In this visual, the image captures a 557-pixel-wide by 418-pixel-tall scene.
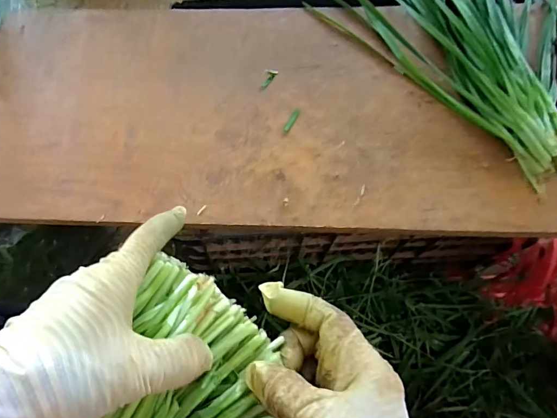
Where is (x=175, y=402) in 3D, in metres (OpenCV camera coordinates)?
(-0.052, 0.097, 0.194)

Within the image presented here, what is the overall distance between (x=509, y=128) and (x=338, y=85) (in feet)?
0.599

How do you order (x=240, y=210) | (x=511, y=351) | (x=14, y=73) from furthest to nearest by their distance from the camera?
(x=511, y=351), (x=14, y=73), (x=240, y=210)

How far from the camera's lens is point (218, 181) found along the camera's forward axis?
1.362 feet

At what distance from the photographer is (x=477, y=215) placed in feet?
1.370

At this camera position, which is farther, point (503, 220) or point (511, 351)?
point (511, 351)

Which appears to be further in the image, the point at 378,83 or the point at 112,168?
the point at 378,83

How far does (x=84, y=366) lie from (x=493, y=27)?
0.534 m

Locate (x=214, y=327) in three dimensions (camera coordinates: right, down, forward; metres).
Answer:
(-0.037, 0.067, 0.219)

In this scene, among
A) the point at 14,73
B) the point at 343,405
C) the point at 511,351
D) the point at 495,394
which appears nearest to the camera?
the point at 343,405

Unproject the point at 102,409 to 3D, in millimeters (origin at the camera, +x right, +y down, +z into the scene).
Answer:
(-74, 83, 157)

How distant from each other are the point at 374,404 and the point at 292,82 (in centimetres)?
37.2

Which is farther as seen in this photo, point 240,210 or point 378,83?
point 378,83

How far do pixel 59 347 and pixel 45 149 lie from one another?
1.115 feet

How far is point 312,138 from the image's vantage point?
442mm

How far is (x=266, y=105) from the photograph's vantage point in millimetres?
456

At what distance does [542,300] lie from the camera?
0.497 m

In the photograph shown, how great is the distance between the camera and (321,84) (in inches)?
18.68

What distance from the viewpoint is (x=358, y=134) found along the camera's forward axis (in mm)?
451

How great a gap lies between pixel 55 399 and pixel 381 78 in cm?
45.4

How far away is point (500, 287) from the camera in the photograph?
1.680ft

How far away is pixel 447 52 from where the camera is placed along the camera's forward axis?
48.7cm

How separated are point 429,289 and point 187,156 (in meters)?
0.440
